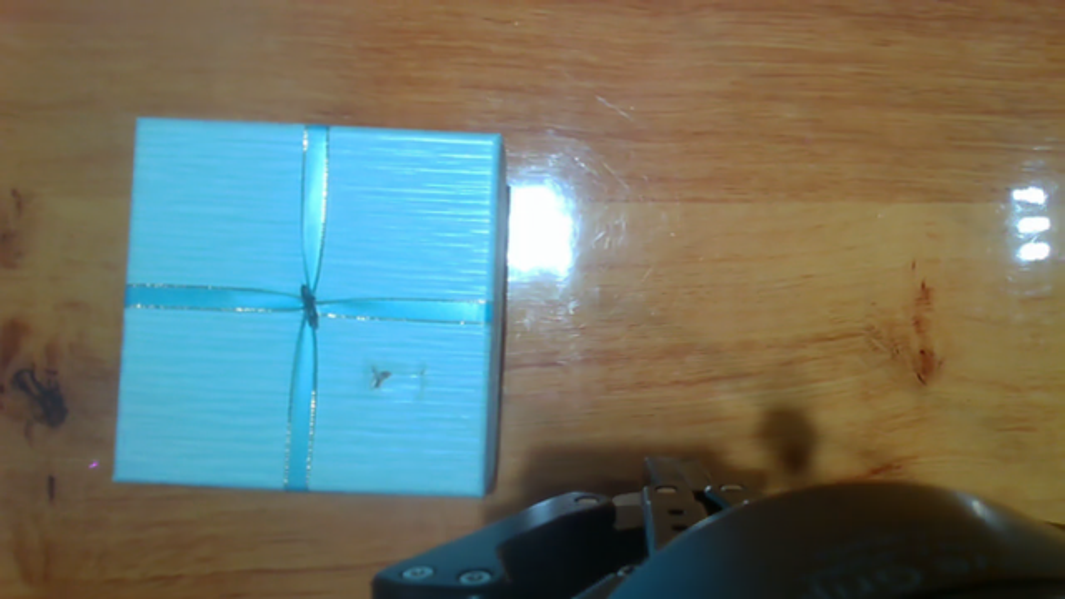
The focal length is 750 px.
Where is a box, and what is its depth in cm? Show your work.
Pixel: (317, 277)
Endpoints: (304, 490), (322, 126)
Apparent size = √((322 - 304)² + (490 - 126)²) = 364 px
Actual size ≈ 14.8 cm
Depth = focal length × actual size / apparent size = 750 × 14.8 / 364 = 30.5 cm
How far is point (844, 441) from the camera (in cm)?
38.2
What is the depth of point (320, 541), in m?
0.380
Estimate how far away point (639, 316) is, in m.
0.384
